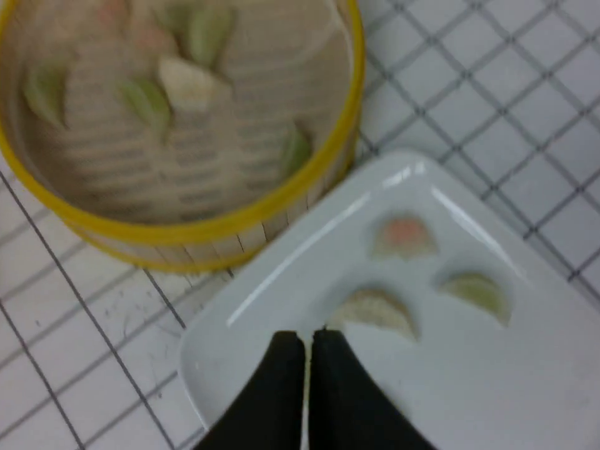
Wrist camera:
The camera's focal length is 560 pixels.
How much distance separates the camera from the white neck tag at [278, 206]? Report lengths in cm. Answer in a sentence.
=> I don't see the white neck tag anywhere in the frame.
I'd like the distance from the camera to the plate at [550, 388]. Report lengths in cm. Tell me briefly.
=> Looks like 37 centimetres.
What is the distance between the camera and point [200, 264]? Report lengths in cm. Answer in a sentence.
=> Point [200, 264] sits about 38 centimetres away.
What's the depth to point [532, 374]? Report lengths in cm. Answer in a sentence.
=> The camera is 37 centimetres from point [532, 374].
